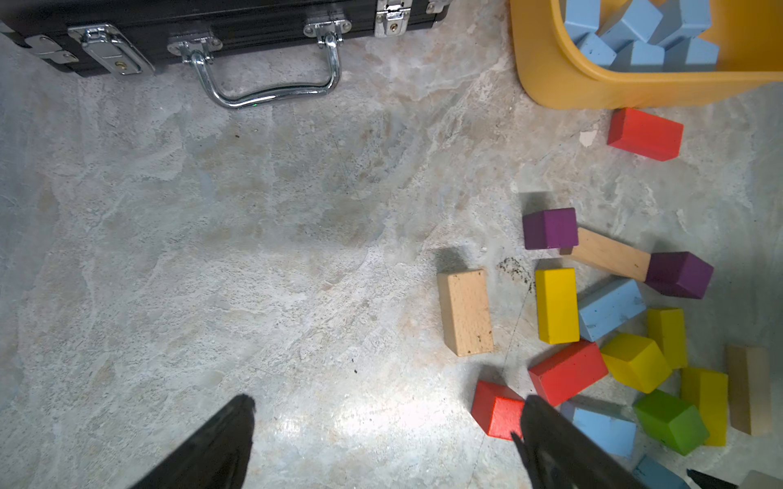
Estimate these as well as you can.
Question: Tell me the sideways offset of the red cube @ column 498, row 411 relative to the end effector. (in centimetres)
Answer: right: 8.6 centimeters

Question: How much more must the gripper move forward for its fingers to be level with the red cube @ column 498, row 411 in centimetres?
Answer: roughly 7.3 centimeters

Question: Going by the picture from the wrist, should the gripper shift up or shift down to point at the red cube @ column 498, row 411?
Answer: down

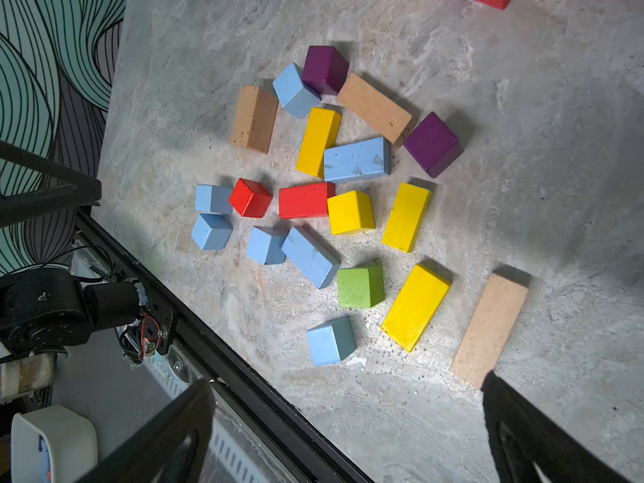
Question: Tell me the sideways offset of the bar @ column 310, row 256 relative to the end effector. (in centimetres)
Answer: left: 3.2 centimeters

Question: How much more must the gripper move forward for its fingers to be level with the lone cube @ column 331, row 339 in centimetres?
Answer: roughly 11.3 centimeters

